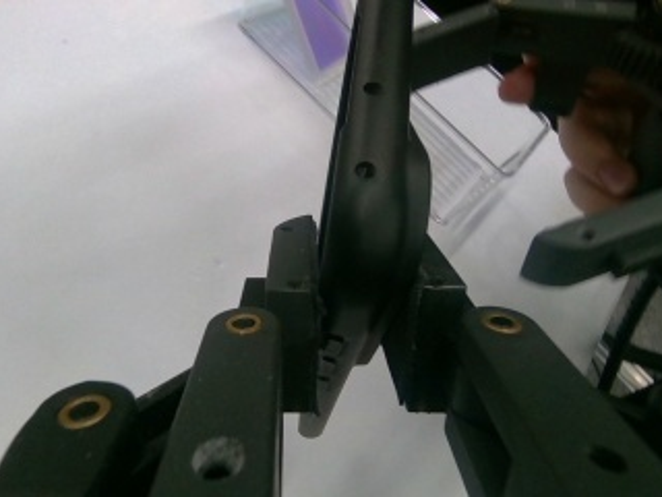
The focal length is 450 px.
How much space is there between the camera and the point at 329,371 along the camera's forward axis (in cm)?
10.0

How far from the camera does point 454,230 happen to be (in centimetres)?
38.0

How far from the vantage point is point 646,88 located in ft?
0.55

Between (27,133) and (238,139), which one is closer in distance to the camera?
(27,133)

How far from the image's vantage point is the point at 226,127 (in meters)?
0.33

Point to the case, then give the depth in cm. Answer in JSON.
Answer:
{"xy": [373, 164], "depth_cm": 8.0}

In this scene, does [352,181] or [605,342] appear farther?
[605,342]

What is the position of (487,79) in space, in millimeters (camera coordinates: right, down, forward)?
(169, -184, 501)

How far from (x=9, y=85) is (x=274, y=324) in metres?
0.31

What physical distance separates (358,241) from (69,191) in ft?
0.82

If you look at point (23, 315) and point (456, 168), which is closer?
point (23, 315)

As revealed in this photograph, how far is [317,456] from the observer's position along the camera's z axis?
0.25 meters

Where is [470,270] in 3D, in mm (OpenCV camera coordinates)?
(111, 17, 368)

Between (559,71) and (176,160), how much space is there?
0.23 m

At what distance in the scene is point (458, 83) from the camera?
478 millimetres

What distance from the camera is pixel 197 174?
30.5 centimetres

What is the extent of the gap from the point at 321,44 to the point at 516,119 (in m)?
0.23

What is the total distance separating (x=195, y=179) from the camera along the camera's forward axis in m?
0.30
